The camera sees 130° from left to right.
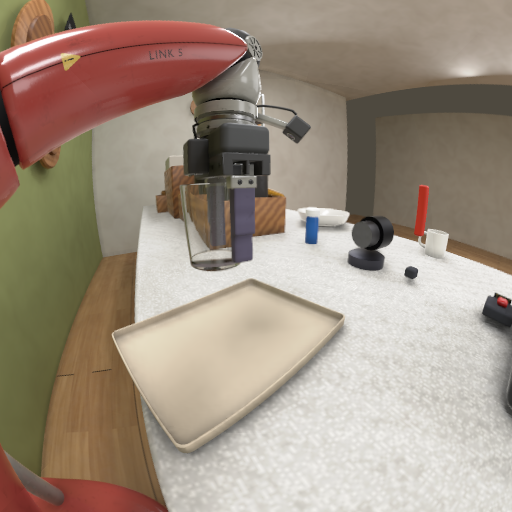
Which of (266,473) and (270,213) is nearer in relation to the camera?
(266,473)

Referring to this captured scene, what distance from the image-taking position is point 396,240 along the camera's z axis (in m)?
0.863

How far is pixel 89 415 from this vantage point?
72.1cm

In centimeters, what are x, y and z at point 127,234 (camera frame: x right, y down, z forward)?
(-202.7, -33.9, 315.9)

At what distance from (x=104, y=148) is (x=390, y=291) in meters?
3.758

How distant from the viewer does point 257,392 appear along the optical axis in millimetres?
219

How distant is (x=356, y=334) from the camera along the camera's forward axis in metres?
0.315

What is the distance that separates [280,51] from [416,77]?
2525 millimetres

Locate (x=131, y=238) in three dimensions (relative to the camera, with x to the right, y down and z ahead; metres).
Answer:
(-1.976, -0.278, 3.208)

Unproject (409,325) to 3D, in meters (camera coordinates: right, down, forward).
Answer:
(0.267, 0.121, 0.317)

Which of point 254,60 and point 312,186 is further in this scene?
point 312,186

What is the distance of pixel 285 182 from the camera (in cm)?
421.2

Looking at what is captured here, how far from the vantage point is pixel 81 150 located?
2.006 m

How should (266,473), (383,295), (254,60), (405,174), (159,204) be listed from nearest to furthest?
(266,473)
(254,60)
(383,295)
(159,204)
(405,174)

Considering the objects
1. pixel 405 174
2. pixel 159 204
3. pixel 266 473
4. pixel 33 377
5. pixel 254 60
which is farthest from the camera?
pixel 405 174

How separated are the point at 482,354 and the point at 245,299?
0.447 meters

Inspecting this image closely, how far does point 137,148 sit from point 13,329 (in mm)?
3060

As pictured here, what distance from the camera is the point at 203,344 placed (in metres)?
0.296

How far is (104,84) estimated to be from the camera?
7.8 cm

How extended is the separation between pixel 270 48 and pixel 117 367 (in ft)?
14.103

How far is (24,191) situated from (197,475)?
1.672 metres

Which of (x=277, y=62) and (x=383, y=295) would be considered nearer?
(x=383, y=295)

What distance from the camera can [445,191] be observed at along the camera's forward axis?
4160mm
